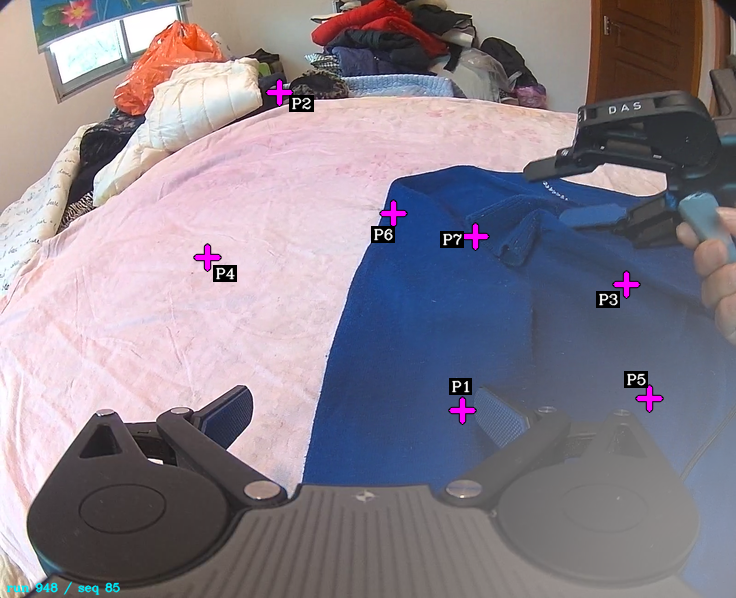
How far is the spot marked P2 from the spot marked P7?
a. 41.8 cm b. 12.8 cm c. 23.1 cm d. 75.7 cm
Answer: d.
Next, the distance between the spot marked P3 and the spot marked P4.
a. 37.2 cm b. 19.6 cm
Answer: a.
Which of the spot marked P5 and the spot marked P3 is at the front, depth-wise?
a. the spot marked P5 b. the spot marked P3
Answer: a.
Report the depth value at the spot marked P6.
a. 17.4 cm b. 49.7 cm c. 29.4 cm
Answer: c.
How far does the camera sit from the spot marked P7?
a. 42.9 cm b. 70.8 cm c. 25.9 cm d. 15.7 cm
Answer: c.
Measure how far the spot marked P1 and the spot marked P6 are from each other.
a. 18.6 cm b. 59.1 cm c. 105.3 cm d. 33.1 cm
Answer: a.
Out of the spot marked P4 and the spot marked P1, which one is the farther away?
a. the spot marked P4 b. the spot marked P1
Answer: a.
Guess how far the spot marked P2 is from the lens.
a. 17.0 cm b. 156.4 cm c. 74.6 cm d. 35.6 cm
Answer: c.
